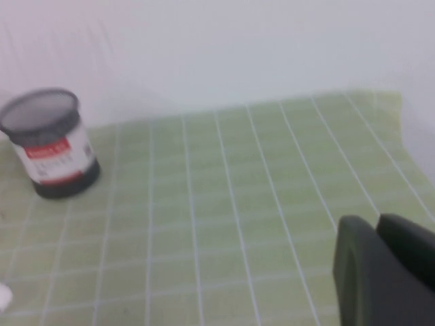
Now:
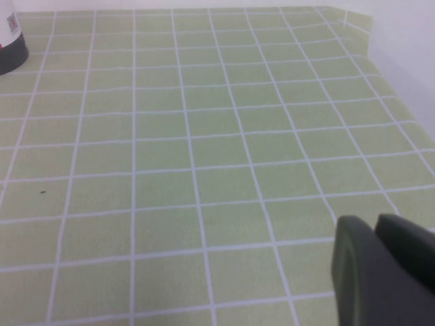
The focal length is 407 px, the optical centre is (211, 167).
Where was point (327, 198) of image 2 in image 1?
out of view
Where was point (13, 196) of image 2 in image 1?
out of view
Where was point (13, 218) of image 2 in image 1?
out of view
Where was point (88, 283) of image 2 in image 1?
out of view
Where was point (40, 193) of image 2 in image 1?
out of view
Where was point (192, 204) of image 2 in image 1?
out of view
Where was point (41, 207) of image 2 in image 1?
out of view
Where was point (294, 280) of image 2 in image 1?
out of view
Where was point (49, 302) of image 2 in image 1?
out of view
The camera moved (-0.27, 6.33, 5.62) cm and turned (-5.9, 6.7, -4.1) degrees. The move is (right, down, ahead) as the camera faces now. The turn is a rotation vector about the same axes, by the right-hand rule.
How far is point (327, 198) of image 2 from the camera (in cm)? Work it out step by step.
In image 1: out of view, so can't triangulate
Estimated depth ≈ 32.8 cm
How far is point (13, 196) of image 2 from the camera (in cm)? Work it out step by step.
In image 1: out of view, so can't triangulate
Estimated depth ≈ 31.9 cm
